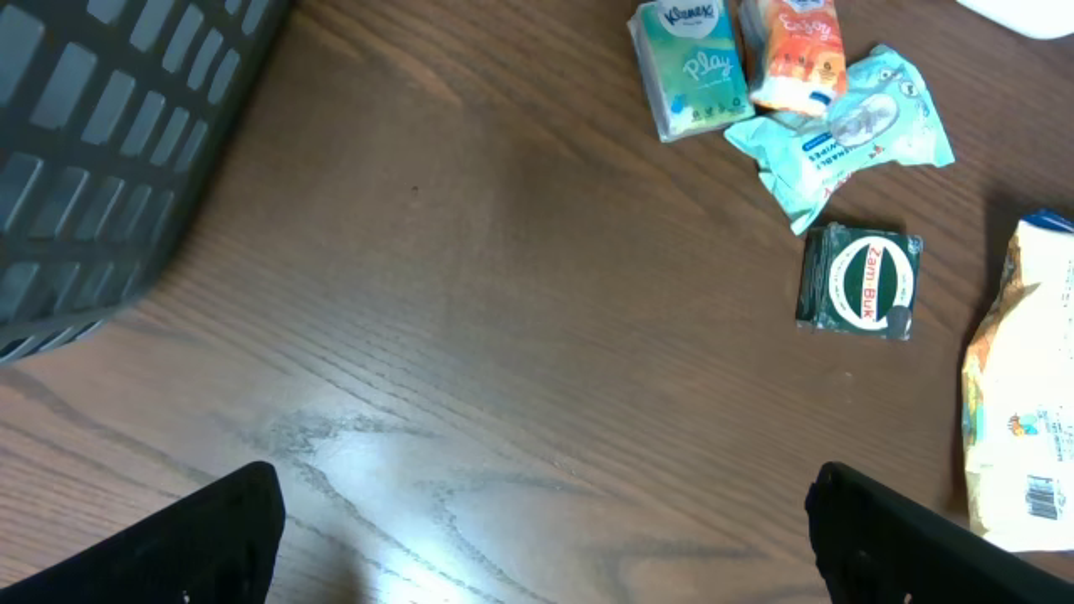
> Need to know the nearer one: the snack bag @ (792,34) or the cream snack packet @ (1019,353).
The snack bag
> How wide should I open the fingers to get around the dark green packet @ (860,267), in inches?
2.5 inches
> camera to the dark green packet @ (860,267) distance pls
(in inches)
12.7 inches
